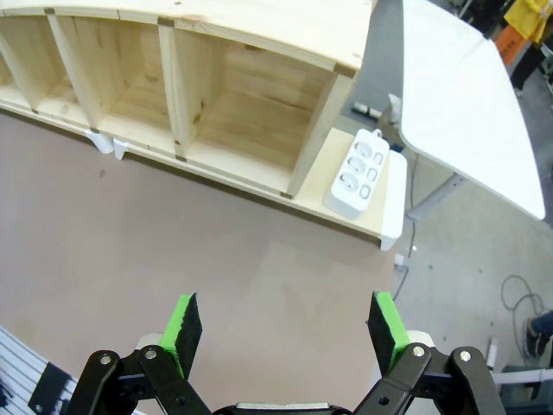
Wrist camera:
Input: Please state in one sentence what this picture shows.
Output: The picture shows a robotic gripper with two black and green fingers facing a light wooden shelf unit, with a white power strip resting at the end of the unit.
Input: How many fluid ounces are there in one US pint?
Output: 16 US fluid ounces
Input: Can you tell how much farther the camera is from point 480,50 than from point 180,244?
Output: 24.4 inches
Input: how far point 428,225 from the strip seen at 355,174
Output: 56.6 inches
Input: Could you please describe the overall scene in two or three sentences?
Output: A gripper with black and green fingers reaches in from the bottom edge, above a plain brownish surface. Beyond it stands a pale wooden unit with open, empty compartments and a white multi-socket power strip on its lower board. To the right are a white tabletop, a grey floor with cables, and partial views of people near the edge of the picture.
